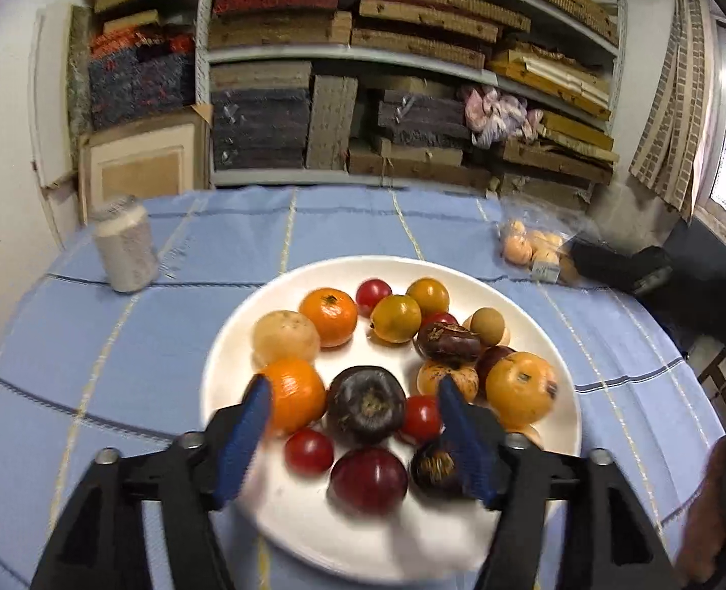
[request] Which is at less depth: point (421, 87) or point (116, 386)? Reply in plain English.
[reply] That's point (116, 386).
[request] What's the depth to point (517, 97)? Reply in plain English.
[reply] 104.8 cm from the camera.
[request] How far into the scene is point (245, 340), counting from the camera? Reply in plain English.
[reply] It's 20.3 cm away.
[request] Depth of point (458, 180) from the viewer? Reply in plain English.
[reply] I'd say 122.5 cm.
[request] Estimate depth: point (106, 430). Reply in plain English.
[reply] The camera is 15.1 cm from point (106, 430).
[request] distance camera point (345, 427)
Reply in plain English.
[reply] Its depth is about 15.0 cm.
